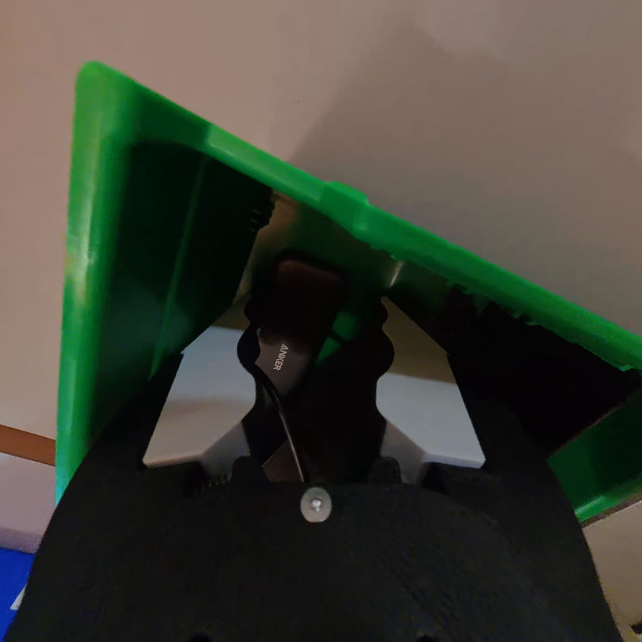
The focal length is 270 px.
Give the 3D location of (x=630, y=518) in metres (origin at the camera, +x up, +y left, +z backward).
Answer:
(-1.293, -2.027, -1.767)

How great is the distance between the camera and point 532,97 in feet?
0.37

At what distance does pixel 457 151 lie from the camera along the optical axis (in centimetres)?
12.2

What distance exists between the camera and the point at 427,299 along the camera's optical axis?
155 mm

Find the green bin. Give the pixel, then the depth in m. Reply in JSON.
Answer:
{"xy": [417, 229], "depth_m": 0.040}

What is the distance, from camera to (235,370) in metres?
0.09

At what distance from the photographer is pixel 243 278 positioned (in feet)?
0.48

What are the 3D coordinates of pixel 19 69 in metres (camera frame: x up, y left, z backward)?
(0.098, 0.118, -0.105)

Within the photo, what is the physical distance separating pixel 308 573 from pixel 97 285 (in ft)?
0.19

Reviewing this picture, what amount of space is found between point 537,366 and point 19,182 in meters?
0.24

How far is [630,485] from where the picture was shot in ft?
0.56

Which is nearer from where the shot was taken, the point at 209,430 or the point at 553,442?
the point at 209,430

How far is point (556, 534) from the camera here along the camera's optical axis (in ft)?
0.16

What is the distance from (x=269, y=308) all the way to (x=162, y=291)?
0.233 ft

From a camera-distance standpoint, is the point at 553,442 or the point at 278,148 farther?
the point at 278,148

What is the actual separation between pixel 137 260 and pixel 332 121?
0.348ft

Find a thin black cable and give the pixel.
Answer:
[285,427]

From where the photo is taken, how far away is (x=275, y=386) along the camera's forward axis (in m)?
0.15

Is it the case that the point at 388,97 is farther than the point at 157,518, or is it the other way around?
the point at 388,97
